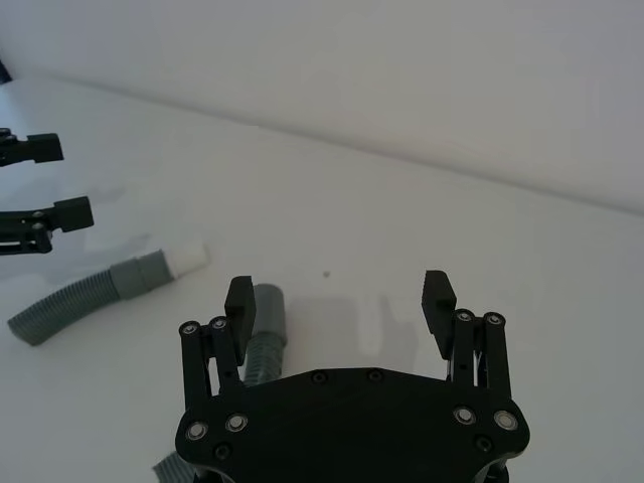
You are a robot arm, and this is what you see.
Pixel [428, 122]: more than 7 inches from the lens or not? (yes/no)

yes

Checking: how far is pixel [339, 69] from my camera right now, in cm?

40.2

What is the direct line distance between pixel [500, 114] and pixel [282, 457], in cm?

35.5

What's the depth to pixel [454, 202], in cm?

34.3

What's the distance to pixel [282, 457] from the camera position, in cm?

9.2

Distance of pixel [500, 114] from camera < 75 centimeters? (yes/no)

yes

